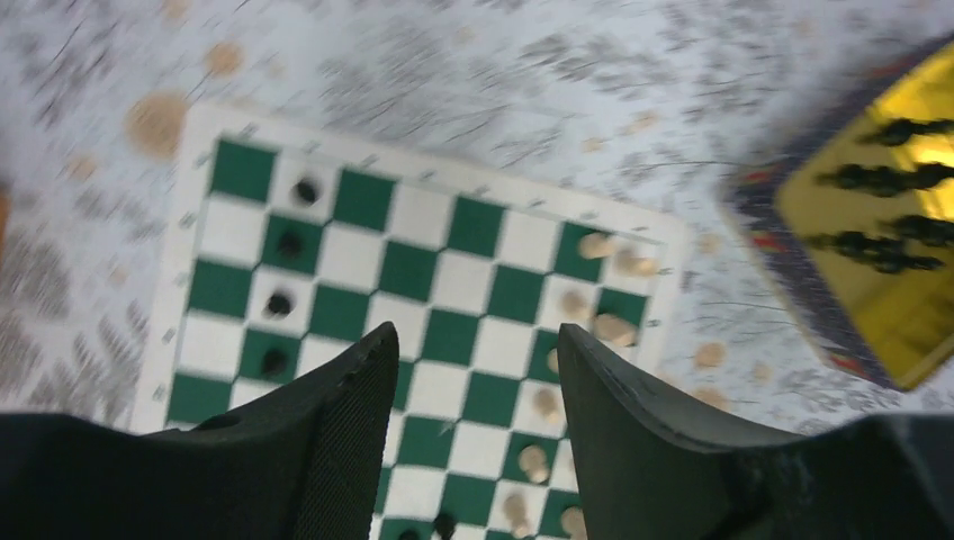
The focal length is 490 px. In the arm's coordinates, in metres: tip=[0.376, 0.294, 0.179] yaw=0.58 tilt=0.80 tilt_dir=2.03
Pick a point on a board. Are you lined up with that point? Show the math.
Board: at (435, 248)
Going straight down, the gripper lands at: (450, 281)
Error right in the picture ≈ -0.009 m
Error up in the picture ≈ 0.023 m
Picture right, in the arm's axes = (cos(yaw), sin(yaw)) = (cos(0.58), sin(0.58)) = (0.836, 0.548)
Picture up, in the arm's axes = (-sin(yaw), cos(yaw)) = (-0.548, 0.836)
Move = error right * picture right + error up * picture up = -0.009 * (0.836, 0.548) + 0.023 * (-0.548, 0.836) = (-0.020, 0.014) m
New position = tip + move = (0.376, 0.294) + (-0.020, 0.014) = (0.356, 0.308) m
Distance to move = sqrt((-0.020)^2 + 0.014^2) = 0.024 m
Lined up (within 0.02 m)? 0.024 >= 0.02, so no
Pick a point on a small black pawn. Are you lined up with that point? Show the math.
Small black pawn: at (306, 188)
Going straight down, the gripper lands at: (450, 281)
Error right in the picture ≈ -0.088 m
Error up in the picture ≈ 0.060 m
Picture right, in the arm's axes = (cos(yaw), sin(yaw)) = (cos(0.58), sin(0.58)) = (0.836, 0.548)
Picture up, in the arm's axes = (-sin(yaw), cos(yaw)) = (-0.548, 0.836)
Move = error right * picture right + error up * picture up = -0.088 * (0.836, 0.548) + 0.060 * (-0.548, 0.836) = (-0.106, 0.002) m
New position = tip + move = (0.376, 0.294) + (-0.106, 0.002) = (0.270, 0.296) m
Distance to move = sqrt((-0.106)^2 + 0.002^2) = 0.106 m
Lined up (within 0.02 m)? 0.106 >= 0.02, so no
